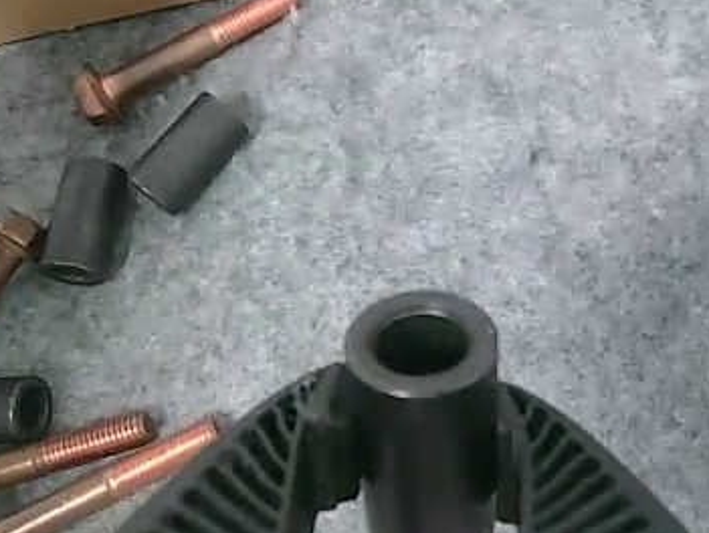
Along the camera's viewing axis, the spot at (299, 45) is 288 mm out.
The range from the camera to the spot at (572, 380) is 230 mm.
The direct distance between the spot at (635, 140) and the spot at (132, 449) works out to 160 mm.
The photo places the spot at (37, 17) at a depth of 301 mm.
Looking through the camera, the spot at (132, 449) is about 252 mm away.
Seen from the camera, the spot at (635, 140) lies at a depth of 249 mm.
